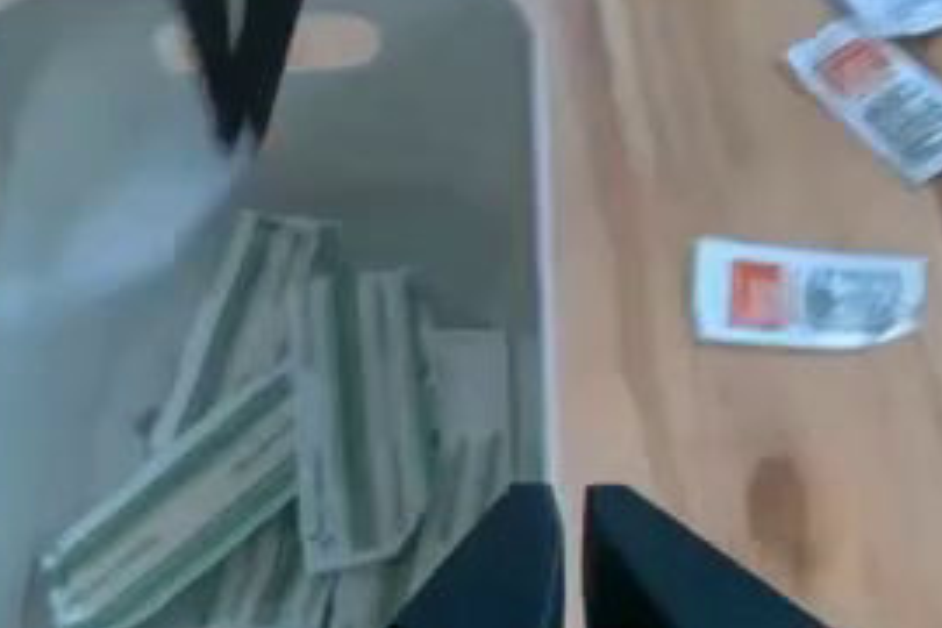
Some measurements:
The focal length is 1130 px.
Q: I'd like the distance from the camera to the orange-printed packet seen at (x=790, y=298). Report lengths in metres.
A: 0.320 m.
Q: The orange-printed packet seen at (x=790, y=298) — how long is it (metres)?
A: 0.063 m.
